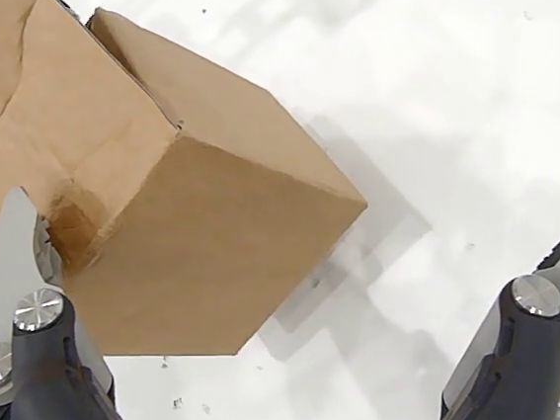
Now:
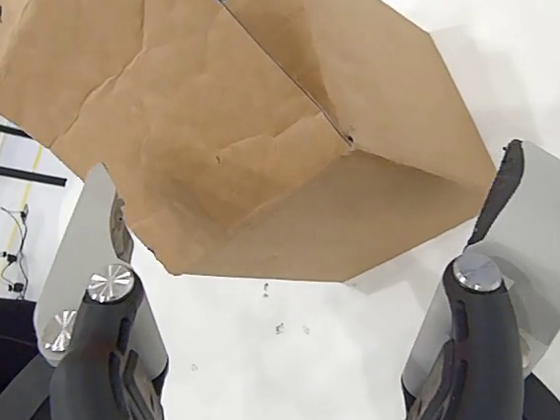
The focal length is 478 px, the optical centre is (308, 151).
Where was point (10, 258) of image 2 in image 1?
out of view
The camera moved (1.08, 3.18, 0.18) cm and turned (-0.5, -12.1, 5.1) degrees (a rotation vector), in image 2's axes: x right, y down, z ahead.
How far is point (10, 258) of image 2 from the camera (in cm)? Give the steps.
Match in image 1: out of view, so can't triangulate
Depth ≈ 208.3 cm
